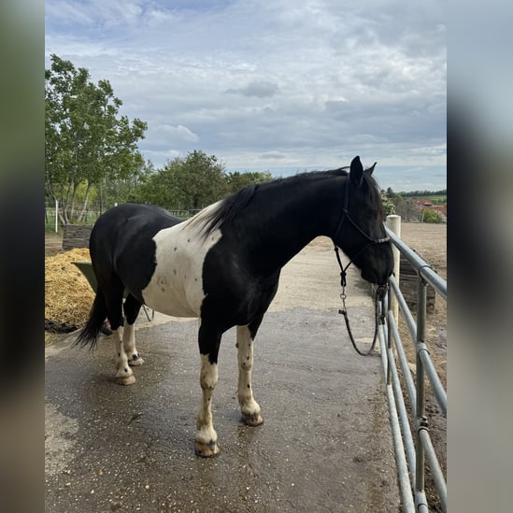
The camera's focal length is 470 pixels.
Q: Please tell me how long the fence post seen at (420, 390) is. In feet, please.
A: 3.2 feet.
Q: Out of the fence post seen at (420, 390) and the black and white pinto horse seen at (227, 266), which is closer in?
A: The fence post.
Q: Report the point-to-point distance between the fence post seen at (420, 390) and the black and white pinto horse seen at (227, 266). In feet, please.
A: 3.7 feet.
